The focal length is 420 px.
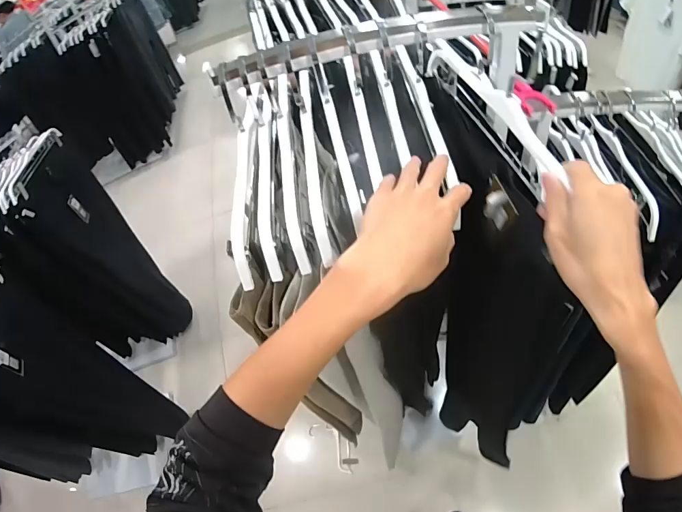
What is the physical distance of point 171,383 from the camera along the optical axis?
190.0 cm

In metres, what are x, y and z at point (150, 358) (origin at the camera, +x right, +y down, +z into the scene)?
(-1.009, 0.493, 1.982)

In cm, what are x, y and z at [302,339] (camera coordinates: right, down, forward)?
(-2.9, 6.2, 30.8)

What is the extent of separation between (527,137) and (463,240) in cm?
22.0

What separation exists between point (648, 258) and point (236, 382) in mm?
776

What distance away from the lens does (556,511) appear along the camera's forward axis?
121.4 centimetres

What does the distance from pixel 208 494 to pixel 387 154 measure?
0.385 meters

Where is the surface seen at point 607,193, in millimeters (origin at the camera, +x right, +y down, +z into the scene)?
(185, -52, 251)

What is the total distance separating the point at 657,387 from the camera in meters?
0.236

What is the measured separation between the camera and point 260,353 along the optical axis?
0.328 m

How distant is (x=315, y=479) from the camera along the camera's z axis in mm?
1513

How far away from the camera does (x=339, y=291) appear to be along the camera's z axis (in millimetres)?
306

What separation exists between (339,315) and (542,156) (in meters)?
0.222

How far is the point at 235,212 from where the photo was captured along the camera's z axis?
17.11 inches

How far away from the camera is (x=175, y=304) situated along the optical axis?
1914 millimetres

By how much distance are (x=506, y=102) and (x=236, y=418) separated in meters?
0.372

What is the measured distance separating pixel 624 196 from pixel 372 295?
0.202 meters

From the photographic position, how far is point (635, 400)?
0.258 m
